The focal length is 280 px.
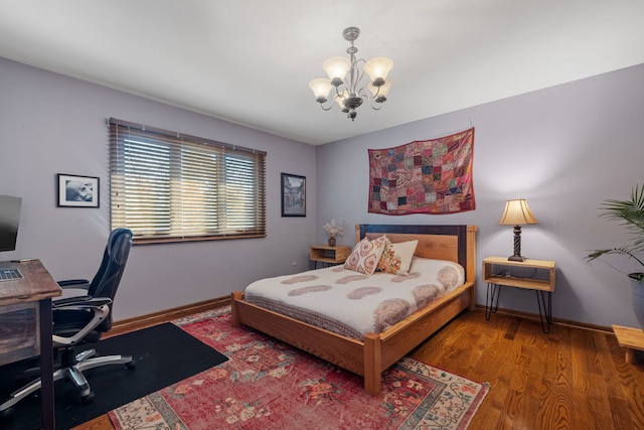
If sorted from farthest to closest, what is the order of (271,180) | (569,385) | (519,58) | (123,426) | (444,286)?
(271,180) → (444,286) → (519,58) → (569,385) → (123,426)

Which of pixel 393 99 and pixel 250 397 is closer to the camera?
pixel 250 397

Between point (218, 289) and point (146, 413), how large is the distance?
81.9 inches

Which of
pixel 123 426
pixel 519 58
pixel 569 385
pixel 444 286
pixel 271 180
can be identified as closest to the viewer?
pixel 123 426

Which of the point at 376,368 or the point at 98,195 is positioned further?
the point at 98,195

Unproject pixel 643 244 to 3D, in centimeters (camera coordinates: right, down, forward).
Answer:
(292, 26, 253)

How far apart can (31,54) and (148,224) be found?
1.70 metres

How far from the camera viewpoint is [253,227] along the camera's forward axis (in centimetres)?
416

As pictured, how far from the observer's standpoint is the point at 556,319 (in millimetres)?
2936

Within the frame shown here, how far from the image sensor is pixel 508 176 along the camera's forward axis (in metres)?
3.23

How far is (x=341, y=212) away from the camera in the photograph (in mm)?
4805

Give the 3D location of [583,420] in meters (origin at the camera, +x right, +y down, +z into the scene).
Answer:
(1.46, 1.15, 1.56)

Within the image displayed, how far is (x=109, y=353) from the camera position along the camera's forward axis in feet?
7.81

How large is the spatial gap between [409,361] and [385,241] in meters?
1.52

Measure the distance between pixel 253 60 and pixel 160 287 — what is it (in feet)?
8.55

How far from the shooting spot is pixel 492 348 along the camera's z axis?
243 centimetres

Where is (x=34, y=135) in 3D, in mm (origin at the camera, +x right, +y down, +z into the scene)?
(-2543, -704, 2467)

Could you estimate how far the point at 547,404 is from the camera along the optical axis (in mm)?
1692

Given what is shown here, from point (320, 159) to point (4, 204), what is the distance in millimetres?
3959

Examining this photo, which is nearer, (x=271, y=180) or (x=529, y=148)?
(x=529, y=148)

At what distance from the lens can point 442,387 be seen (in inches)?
74.3

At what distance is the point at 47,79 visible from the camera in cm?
254

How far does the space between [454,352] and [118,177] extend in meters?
3.64
